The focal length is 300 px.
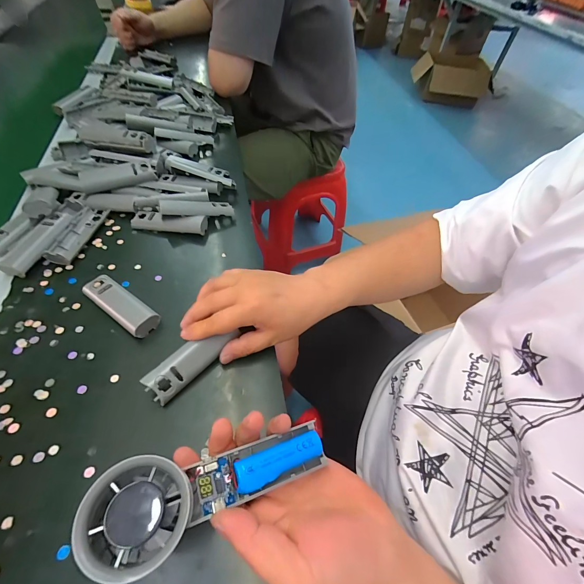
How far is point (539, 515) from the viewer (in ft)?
0.593

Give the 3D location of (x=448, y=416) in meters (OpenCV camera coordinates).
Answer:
(0.154, 0.122, 0.286)

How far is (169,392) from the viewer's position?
28.5 centimetres

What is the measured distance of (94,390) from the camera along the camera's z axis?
0.297 metres

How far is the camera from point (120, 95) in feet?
2.163

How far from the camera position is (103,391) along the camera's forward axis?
0.977 ft

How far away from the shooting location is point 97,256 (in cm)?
40.4

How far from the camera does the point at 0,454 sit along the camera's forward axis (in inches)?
10.19

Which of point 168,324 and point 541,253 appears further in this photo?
point 168,324

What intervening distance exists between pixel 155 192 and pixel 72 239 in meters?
0.134

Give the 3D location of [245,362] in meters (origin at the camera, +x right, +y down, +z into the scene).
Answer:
(-0.050, 0.076, 0.318)

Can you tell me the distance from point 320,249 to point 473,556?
3.860 feet

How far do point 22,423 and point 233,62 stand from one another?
822 mm

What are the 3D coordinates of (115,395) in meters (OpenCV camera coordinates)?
(-0.176, 0.103, 0.296)

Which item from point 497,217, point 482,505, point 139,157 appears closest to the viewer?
point 482,505

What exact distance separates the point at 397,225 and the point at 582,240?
93.9 cm

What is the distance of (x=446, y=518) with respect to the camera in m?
0.254

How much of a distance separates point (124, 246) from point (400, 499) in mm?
458

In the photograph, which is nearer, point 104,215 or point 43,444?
point 43,444

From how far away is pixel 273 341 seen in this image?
31.6 cm

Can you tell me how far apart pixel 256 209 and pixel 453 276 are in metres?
1.234

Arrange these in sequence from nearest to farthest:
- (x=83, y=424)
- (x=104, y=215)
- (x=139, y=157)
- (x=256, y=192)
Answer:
(x=83, y=424)
(x=104, y=215)
(x=139, y=157)
(x=256, y=192)

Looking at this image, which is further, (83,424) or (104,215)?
(104,215)
